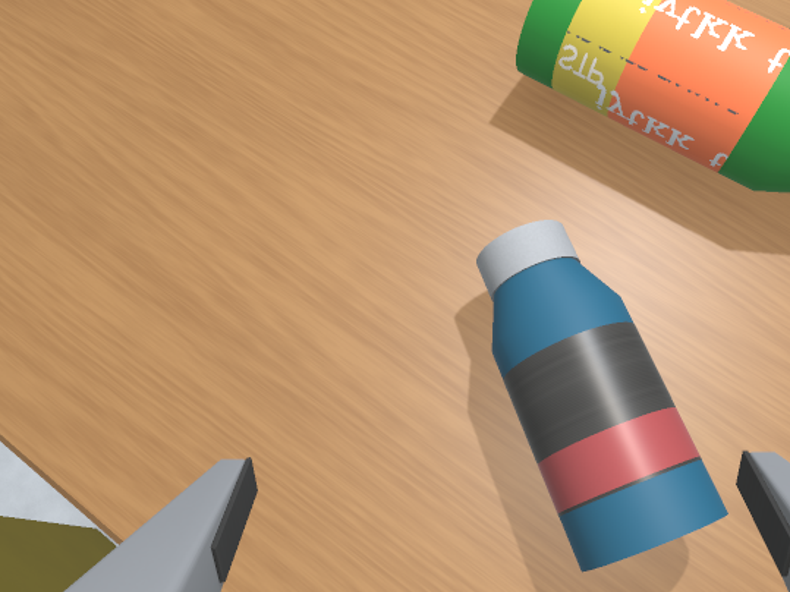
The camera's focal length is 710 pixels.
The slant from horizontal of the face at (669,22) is 16°.
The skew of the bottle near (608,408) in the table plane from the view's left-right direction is 71°.
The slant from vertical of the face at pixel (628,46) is 47°.
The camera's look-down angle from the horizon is 68°.
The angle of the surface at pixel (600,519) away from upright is 47°.
